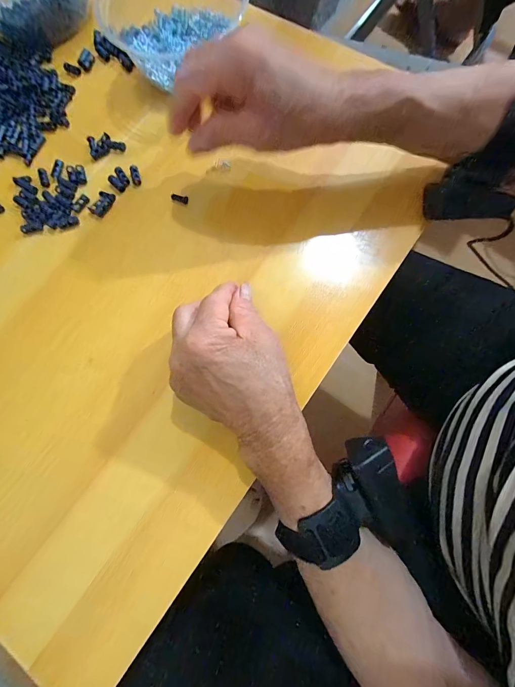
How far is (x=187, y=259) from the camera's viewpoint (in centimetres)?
29.8

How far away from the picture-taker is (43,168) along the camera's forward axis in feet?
1.057

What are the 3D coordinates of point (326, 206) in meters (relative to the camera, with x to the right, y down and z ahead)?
(0.066, -0.132, 0.310)

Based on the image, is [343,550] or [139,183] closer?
[343,550]

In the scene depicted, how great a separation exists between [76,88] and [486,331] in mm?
539

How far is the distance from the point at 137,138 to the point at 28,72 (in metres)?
0.150

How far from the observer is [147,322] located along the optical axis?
28.4 cm

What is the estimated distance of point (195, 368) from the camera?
0.206m

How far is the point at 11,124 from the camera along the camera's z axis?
33.6cm

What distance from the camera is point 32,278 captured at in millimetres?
300

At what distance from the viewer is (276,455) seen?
0.209 m

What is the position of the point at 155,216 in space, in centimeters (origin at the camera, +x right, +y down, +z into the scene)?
(-9.8, -12.2, 30.9)

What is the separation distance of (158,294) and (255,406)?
0.148 m

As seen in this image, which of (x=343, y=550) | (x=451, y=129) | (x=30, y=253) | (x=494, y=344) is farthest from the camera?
(x=494, y=344)

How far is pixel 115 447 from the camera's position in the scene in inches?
10.29

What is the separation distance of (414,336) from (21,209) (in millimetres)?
463

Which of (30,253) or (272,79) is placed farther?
(30,253)

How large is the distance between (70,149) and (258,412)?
0.330 meters

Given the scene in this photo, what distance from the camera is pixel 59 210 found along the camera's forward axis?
31.0 centimetres

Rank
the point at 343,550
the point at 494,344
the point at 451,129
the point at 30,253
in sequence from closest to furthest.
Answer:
the point at 343,550, the point at 451,129, the point at 30,253, the point at 494,344

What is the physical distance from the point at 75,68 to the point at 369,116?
1.103 ft

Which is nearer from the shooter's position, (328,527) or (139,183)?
(328,527)

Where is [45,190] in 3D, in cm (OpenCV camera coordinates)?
(-20.7, -14.9, 31.6)
